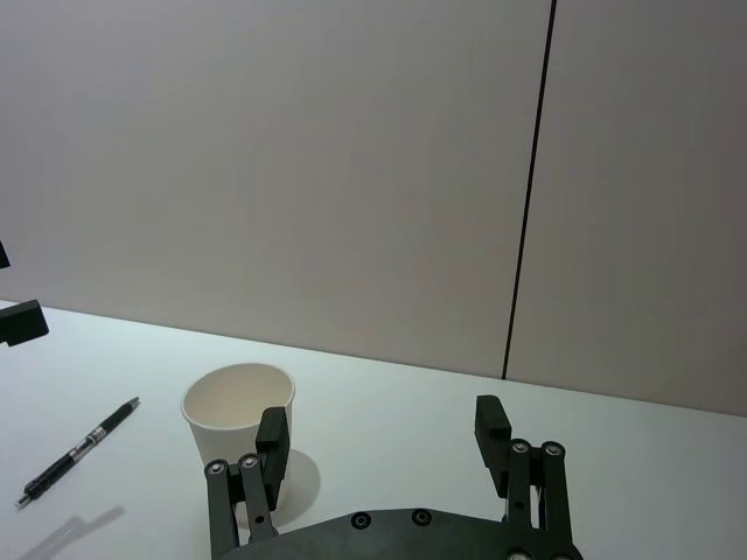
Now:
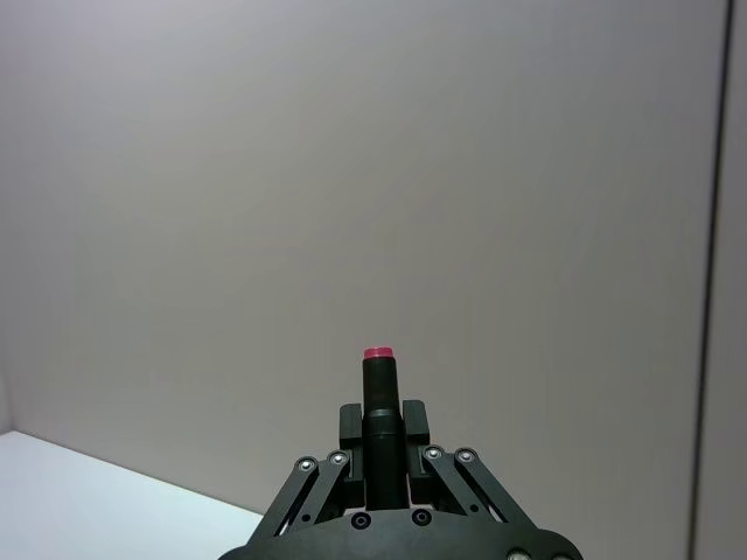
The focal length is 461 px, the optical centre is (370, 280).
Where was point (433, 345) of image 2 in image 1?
[345, 185]
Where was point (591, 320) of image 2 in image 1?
[459, 161]
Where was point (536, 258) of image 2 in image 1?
[423, 113]
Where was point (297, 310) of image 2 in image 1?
[229, 160]
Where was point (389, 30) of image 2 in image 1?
out of view
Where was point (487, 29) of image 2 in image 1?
out of view
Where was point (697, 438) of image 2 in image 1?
[521, 241]
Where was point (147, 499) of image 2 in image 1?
[105, 330]
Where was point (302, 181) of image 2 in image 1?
[228, 40]
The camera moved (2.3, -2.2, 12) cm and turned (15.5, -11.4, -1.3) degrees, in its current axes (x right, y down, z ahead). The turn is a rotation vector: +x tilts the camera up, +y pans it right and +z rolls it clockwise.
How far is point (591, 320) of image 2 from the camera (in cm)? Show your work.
Same point in image 1: (459, 161)
Lens distortion: small
Corrected for the turn = (459, 161) rotated by (-15.5, 11.4, 1.3) degrees = (557, 289)
Shift in x = 557 - 591 = -34 px
Pixels from centre = 557 - 370 = 187 px
Depth = (focal length * move right - pixels from centre * move ahead) / shift = (461 * 2.3 - 187 * 12) / (-34) = (1060.3 - 2244) / (-34) = -1183.7 / (-34) = 34.8 cm
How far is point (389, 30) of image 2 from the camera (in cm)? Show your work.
Same point in image 1: out of view, so can't triangulate
Depth ≈ 38.2 cm
